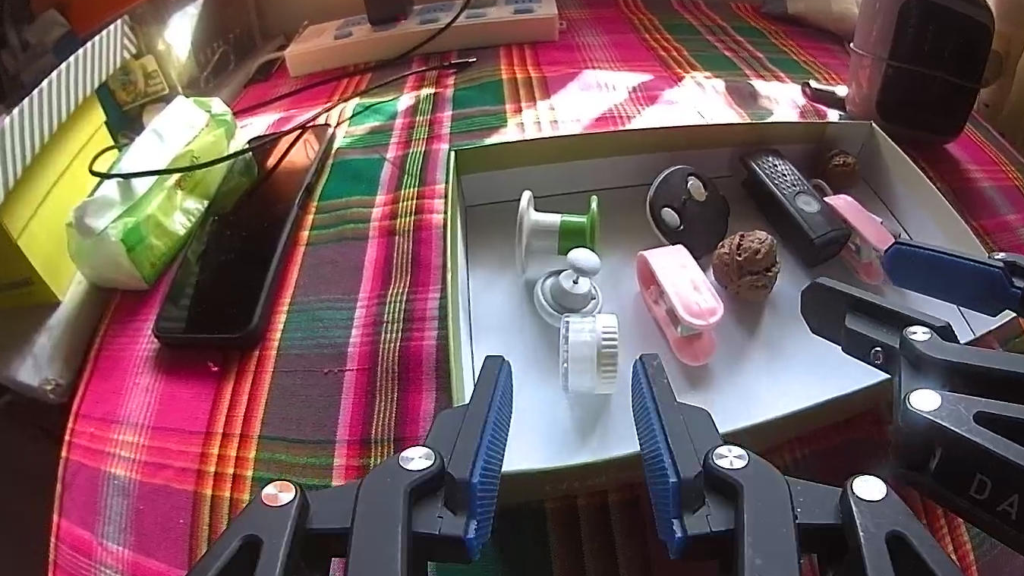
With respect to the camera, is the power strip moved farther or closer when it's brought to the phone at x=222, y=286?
Closer
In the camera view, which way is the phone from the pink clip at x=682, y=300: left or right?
Left
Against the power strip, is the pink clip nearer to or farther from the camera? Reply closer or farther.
Closer
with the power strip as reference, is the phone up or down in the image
Down
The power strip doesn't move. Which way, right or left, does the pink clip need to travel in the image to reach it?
Left
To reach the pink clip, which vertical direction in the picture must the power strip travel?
Down
